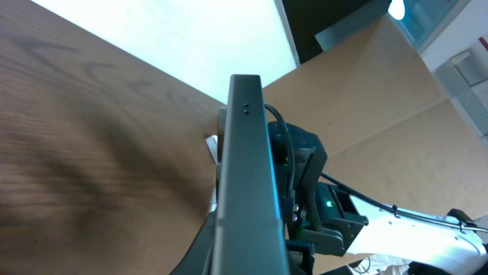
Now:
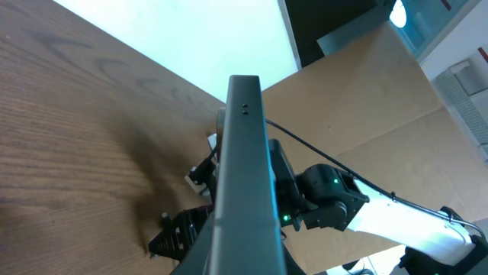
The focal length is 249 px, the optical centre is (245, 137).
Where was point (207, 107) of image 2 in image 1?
[204, 108]
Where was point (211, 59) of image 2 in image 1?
[206, 59]
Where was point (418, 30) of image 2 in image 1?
[418, 22]
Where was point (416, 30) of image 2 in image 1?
[415, 21]
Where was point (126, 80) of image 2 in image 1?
[117, 84]
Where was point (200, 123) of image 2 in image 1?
[198, 125]
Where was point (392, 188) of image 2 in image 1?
[396, 184]
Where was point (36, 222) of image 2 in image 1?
[16, 244]
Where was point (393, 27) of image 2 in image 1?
[391, 19]
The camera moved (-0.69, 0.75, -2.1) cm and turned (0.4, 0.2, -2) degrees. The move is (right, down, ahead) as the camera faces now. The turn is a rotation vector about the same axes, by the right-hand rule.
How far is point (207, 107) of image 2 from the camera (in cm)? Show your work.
Same point in image 1: (204, 108)
Lens distortion: small
Without the rotation = (204, 108) rotated by (-0.4, -0.2, 2) degrees = (204, 108)
Disparity in x = 204 - 207 = -3 px, too small to triangulate
Depth by eye ≈ 91.5 cm
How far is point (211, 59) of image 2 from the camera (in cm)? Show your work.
Same point in image 1: (206, 59)
Lens distortion: small
Without the rotation = (206, 59) rotated by (-0.4, -0.2, 2) degrees = (208, 60)
Disparity in x = 208 - 211 = -3 px, too small to triangulate
Depth by eye ≈ 78.7 cm
